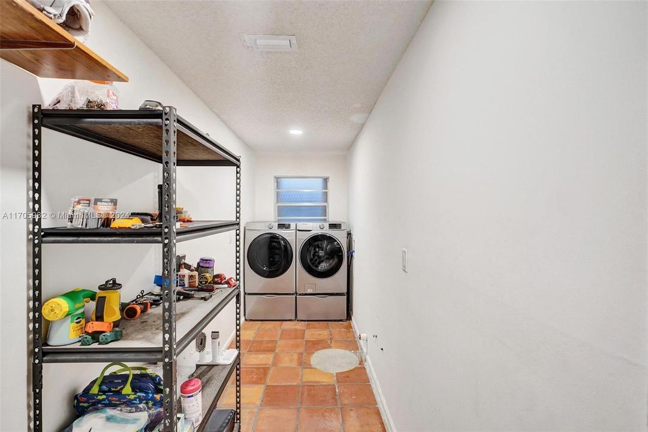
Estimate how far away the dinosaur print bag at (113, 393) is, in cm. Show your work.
Opposite edges: (74, 397), (162, 387)
Real size: about 34.2 cm
Size in pixels = sqrt((162 - 74)^2 + (397 - 387)^2) = 89 px
Focal length: about 300 px
Distance from the camera = focal length * real size / size in pixels = 300 * 34.2 / 89 = 115.3 cm
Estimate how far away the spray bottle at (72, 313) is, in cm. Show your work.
Opposite edges: (69, 290), (69, 344)
Real size: about 18.0 cm
Size in pixels = 344 - 290 = 54 px
Distance from the camera = focal length * real size / size in pixels = 300 * 18.0 / 54 = 100.0 cm
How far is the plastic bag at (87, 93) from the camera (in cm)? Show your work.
Opposite edges: (47, 105), (119, 106)
Real size: about 24.8 cm
Size in pixels = sqrt((119 - 47)^2 + (106 - 105)^2) = 72 px
Distance from the camera = focal length * real size / size in pixels = 300 * 24.8 / 72 = 103.3 cm
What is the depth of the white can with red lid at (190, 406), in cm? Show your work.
Opposite edges: (194, 377), (196, 428)
Real size: about 22.0 cm
Size in pixels = sqrt((196 - 194)^2 + (428 - 377)^2) = 51 px
Distance from the camera = focal length * real size / size in pixels = 300 * 22.0 / 51 = 129.4 cm
